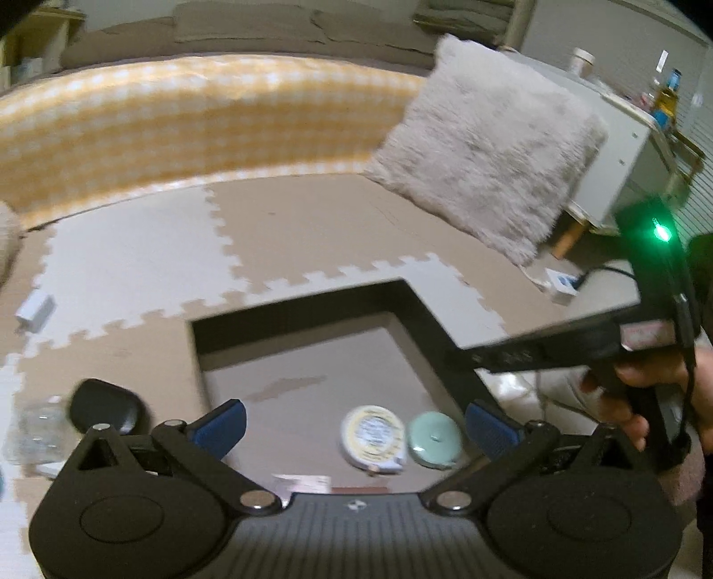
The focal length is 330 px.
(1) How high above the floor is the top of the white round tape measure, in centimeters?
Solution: 2.3
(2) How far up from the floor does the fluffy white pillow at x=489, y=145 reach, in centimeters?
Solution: 31.6
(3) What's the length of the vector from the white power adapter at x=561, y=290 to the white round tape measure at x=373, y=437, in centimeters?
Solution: 42.7
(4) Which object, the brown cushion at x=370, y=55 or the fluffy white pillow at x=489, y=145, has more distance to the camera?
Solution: brown cushion
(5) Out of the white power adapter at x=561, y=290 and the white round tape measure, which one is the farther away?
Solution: white power adapter
